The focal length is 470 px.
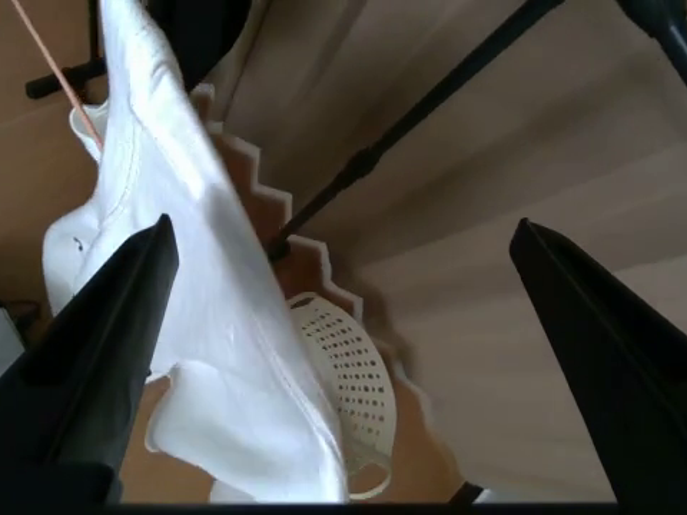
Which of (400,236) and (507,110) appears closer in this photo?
(507,110)

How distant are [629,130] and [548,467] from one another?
2.801 feet

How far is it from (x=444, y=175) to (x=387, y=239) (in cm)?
29.6

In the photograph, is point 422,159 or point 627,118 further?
point 422,159

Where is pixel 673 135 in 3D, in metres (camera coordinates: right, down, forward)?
(0.403, -0.150, 0.589)

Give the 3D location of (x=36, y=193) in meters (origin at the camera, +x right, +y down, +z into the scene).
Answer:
(-0.805, -0.167, 1.150)

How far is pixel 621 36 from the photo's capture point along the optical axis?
572 mm

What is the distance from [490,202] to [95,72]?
1.147 meters

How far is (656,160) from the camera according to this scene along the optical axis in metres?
0.619

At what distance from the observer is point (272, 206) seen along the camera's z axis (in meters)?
1.428

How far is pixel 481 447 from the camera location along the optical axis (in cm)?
134.1

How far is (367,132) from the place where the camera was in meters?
1.012

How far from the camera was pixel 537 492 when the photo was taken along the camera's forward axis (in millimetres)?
1231

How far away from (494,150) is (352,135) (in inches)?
14.17

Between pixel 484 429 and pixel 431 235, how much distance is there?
1.978 ft

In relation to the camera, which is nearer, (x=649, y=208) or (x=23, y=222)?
(x=649, y=208)

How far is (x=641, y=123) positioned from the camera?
23.91 inches

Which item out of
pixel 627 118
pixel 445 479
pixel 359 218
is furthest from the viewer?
pixel 445 479

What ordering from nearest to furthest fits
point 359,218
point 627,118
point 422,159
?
1. point 627,118
2. point 422,159
3. point 359,218

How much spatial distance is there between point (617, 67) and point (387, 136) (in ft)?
0.978

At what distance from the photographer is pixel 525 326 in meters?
0.950

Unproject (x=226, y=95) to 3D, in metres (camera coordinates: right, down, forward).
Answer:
(-0.328, -0.456, 1.276)

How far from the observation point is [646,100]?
0.591 m
